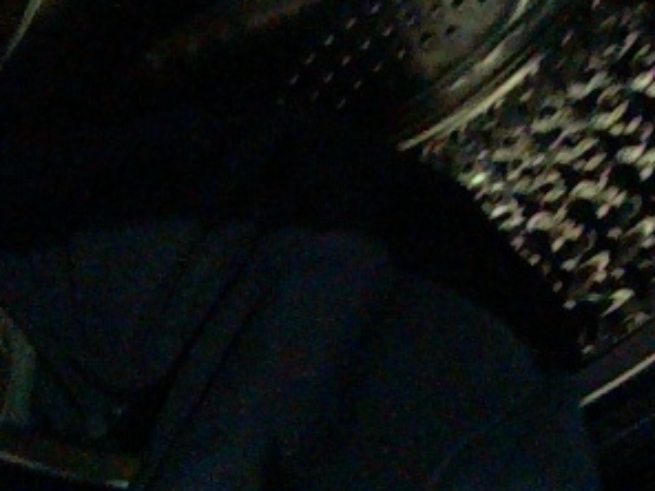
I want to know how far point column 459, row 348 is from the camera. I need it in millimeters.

Estimated at 319 millimetres.

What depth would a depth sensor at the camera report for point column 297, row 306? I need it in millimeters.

About 358 millimetres from the camera.

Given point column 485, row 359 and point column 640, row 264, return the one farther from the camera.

That's point column 640, row 264.

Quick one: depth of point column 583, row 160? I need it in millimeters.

The camera is 544 millimetres from point column 583, row 160.

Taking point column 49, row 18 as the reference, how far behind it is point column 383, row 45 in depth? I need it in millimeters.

I'd say 83 millimetres.

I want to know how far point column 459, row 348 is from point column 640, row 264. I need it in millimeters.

Approximately 201 millimetres.

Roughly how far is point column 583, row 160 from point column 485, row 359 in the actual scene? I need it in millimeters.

Just about 268 millimetres.

